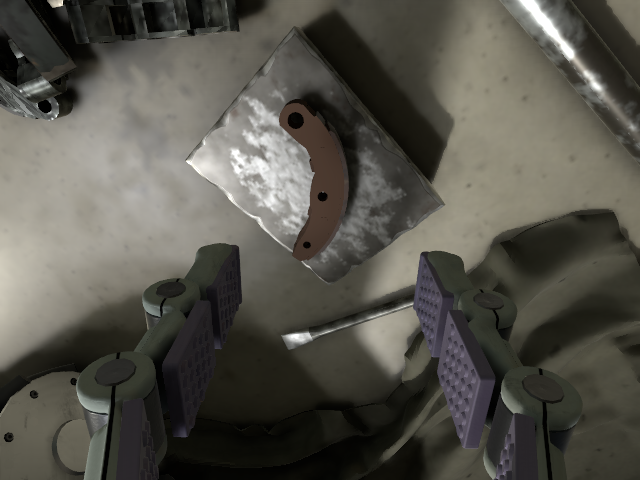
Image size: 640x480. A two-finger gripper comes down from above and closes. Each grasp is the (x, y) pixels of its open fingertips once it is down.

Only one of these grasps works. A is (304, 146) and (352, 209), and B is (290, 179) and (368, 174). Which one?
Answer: B

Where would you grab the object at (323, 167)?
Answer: [[289, 181], [369, 176]]

